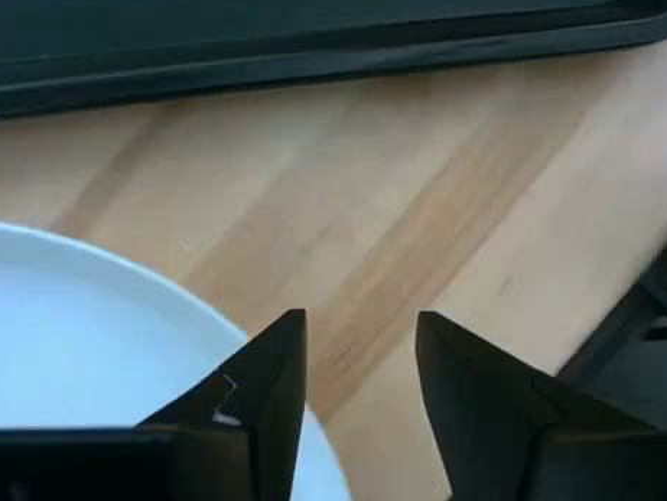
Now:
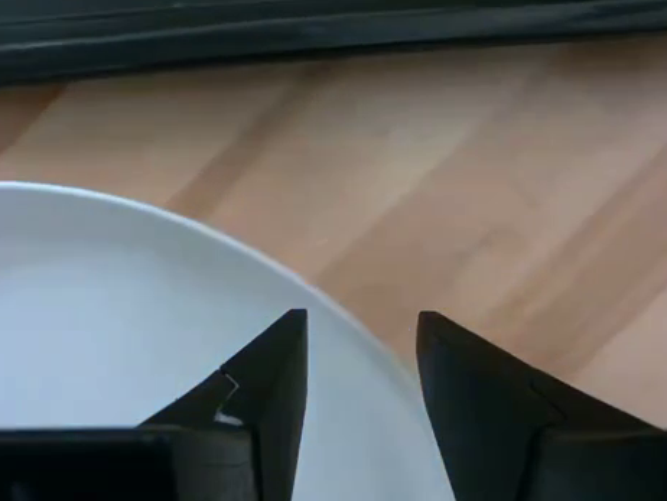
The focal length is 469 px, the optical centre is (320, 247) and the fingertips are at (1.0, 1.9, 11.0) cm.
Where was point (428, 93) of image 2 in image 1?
[262, 121]
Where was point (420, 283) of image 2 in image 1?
[271, 277]
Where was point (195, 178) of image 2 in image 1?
[72, 203]
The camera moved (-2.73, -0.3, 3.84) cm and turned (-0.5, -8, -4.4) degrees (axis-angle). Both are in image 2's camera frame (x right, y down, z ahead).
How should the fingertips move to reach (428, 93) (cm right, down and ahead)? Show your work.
Same point in image 1: (262, 121)
Lens distortion: small
Without the rotation = (262, 121) rotated by (0.5, 8, 4.4) degrees = (338, 116)
Disparity in x = 338 - 428 = -90 px
Pixels from centre = 338 - 320 = 18 px
Depth = (focal length * move right - pixels from centre * move ahead) / disparity = (469 * (-2.73) - 18 * 3.84) / (-90) = (-1280.37 - 69.12) / (-90) = -1349.49 / (-90) = 15.0 cm
Right of the camera = (x - centre x) * depth / focal length = (428 - 320) * 15.0 / 469 = 3.5 cm
Down from the camera = (y - centre y) * depth / focal length = (93 - 247) * 15.0 / 469 = -4.9 cm
Offset = (right, down, depth) - fingertips = (3.5, -4.9, 15.0) - (1.0, 1.9, 11.0) = (2.5, -6.8, 4.0) cm
Between the fingers? no
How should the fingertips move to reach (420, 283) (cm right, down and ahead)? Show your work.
Same point in image 1: (271, 277)
Lens distortion: small
Without the rotation = (271, 277) rotated by (0.5, 8, 4.4) degrees = (335, 271)
Disparity in x = 335 - 420 = -85 px
Pixels from centre = 335 - 320 = 15 px
Depth = (focal length * move right - pixels from centre * move ahead) / disparity = (469 * (-2.73) - 15 * 3.84) / (-85) = (-1280.37 - 57.6) / (-85) = -1337.97 / (-85) = 15.7 cm
Right of the camera = (x - centre x) * depth / focal length = (420 - 320) * 15.7 / 469 = 3.3 cm
Down from the camera = (y - centre y) * depth / focal length = (283 - 247) * 15.7 / 469 = 1.2 cm
Offset = (right, down, depth) - fingertips = (3.3, 1.2, 15.7) - (1.0, 1.9, 11.0) = (2.3, -0.7, 4.7) cm
Between the fingers? no
